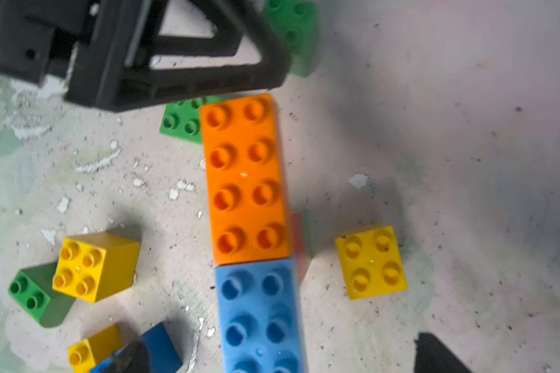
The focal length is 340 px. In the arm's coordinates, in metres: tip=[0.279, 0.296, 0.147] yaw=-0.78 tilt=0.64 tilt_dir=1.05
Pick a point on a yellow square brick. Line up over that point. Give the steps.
Yellow square brick: pixel (372, 263)
Where the gripper would land: (294, 314)
Gap right in the image: about 0.035 m
Gap up in the image: about 0.012 m
Image right, in the arm's axes = (cos(yaw), sin(yaw)) = (cos(-0.78), sin(-0.78)) = (0.711, -0.703)
Image up, in the arm's axes = (-sin(yaw), cos(yaw)) = (0.703, 0.711)
Move = gap right * image right + gap up * image up = 0.035 * (0.711, -0.703) + 0.012 * (0.703, 0.711) = (0.033, -0.016) m
Target = tip + move = (0.279, 0.296) + (0.033, -0.016) = (0.312, 0.280) m
Length of the move = sqrt(0.033^2 + (-0.016)^2) = 0.037 m
Already lined up (within 0.02 m)? 0.037 >= 0.02, so no
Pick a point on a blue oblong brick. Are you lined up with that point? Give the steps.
Blue oblong brick: pixel (264, 352)
Where the gripper would land: (294, 314)
Gap right in the image: about -0.011 m
Gap up in the image: about -0.013 m
Image right, in the arm's axes = (cos(yaw), sin(yaw)) = (cos(-0.78), sin(-0.78)) = (0.711, -0.703)
Image up, in the arm's axes = (-sin(yaw), cos(yaw)) = (0.703, 0.711)
Move = gap right * image right + gap up * image up = -0.011 * (0.711, -0.703) + (-0.013) * (0.703, 0.711) = (-0.017, -0.002) m
Target = tip + move = (0.279, 0.296) + (-0.017, -0.002) = (0.262, 0.294) m
Length of the move = sqrt((-0.017)^2 + (-0.002)^2) = 0.017 m
Lined up (within 0.02 m)? 0.017 < 0.02, so yes
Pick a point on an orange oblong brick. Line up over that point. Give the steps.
Orange oblong brick: pixel (247, 179)
Where the gripper would land: (294, 314)
Gap right in the image: about -0.019 m
Gap up in the image: about 0.049 m
Image right, in the arm's axes = (cos(yaw), sin(yaw)) = (cos(-0.78), sin(-0.78)) = (0.711, -0.703)
Image up, in the arm's axes = (-sin(yaw), cos(yaw)) = (0.703, 0.711)
Move = gap right * image right + gap up * image up = -0.019 * (0.711, -0.703) + 0.049 * (0.703, 0.711) = (0.021, 0.048) m
Target = tip + move = (0.279, 0.296) + (0.021, 0.048) = (0.300, 0.344) m
Length of the move = sqrt(0.021^2 + 0.048^2) = 0.052 m
Already lined up (within 0.02 m)? 0.052 >= 0.02, so no
